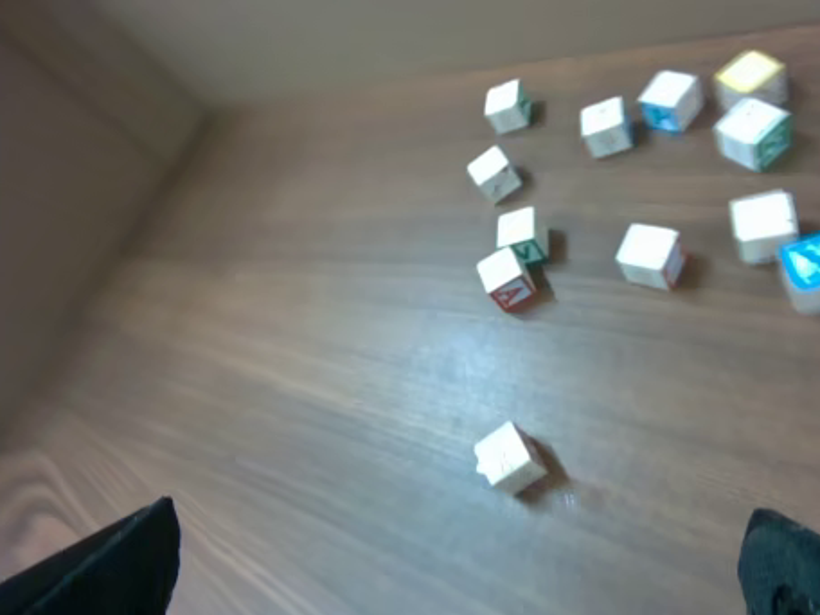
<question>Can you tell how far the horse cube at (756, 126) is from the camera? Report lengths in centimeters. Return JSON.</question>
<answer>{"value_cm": 38.0}</answer>
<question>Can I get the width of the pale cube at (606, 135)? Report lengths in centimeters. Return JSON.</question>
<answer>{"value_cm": 3.5}</answer>
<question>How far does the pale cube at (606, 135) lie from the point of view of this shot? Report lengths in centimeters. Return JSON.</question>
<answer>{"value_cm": 45.5}</answer>
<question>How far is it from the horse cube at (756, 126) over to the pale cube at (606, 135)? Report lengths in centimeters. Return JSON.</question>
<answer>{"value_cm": 11.0}</answer>
